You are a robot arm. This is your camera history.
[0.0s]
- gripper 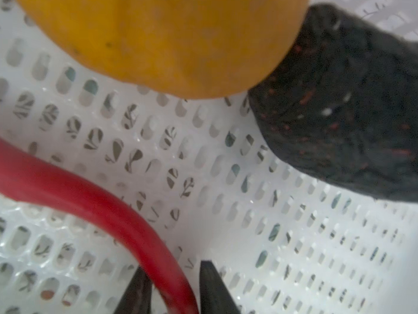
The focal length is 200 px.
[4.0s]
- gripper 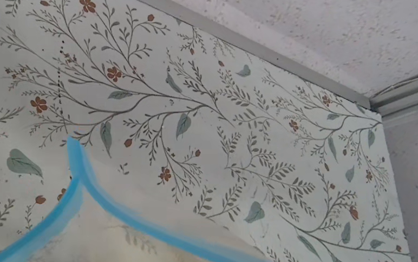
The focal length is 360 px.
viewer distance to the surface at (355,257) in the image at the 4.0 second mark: 20.5 in
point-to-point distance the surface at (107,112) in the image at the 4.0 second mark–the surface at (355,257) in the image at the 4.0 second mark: 14.0 in
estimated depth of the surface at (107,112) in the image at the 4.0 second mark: 13.4 in
